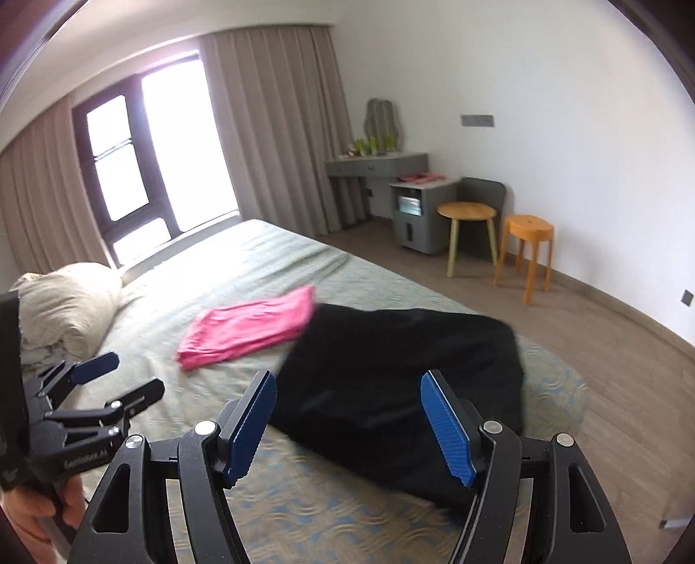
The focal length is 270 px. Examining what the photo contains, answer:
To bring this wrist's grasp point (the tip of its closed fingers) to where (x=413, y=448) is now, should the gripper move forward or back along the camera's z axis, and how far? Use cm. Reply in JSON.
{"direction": "forward", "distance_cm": 9.4}

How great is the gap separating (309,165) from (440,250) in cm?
150.8

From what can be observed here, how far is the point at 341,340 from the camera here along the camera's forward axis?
33.6 cm

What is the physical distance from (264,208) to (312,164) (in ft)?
2.20

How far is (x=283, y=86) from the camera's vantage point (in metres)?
1.83

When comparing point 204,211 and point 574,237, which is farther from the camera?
point 204,211

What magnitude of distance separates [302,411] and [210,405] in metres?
0.28

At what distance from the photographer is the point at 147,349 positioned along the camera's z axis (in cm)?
63.7

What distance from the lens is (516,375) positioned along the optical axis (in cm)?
24.7

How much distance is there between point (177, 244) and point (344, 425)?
2.45m

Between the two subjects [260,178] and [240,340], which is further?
[260,178]

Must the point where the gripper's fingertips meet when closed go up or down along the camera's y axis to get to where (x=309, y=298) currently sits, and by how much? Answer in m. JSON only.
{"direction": "up", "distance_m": 0.048}

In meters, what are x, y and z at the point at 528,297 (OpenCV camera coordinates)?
(1.013, -0.037, 1.272)

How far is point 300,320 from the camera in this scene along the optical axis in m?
0.57

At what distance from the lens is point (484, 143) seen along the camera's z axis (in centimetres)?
141.7

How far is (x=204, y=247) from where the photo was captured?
1.32 meters

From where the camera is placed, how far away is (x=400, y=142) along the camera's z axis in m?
2.02

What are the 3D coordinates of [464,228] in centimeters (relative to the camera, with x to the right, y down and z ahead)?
(83.7, -55.2, 177.7)

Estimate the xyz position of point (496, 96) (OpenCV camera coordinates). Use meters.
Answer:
(0.950, -1.338, 1.135)

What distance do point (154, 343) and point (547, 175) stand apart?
6.861 ft

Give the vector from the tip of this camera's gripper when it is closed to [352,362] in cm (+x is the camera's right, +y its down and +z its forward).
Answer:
(0.2, 3.3, 18.2)

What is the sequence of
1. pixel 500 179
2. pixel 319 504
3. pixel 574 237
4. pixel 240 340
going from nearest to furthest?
pixel 319 504 → pixel 240 340 → pixel 574 237 → pixel 500 179

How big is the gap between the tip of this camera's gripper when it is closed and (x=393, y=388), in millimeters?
164

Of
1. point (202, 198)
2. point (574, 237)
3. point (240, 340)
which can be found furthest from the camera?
point (202, 198)

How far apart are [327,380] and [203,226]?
2397mm

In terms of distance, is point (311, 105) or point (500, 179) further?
point (311, 105)

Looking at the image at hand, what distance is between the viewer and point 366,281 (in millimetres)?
687
